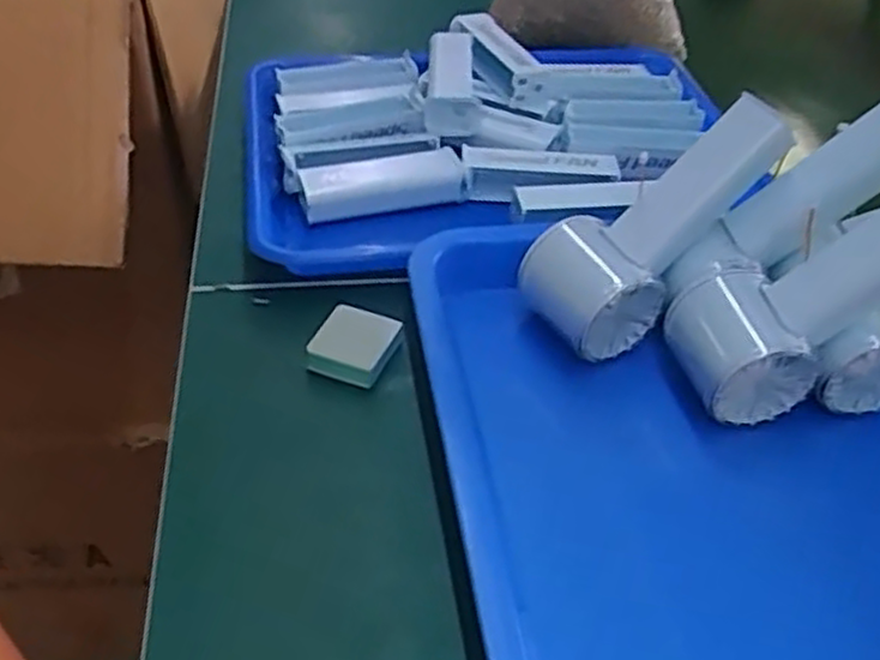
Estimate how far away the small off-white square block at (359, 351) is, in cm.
44.1
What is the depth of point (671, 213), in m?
0.410
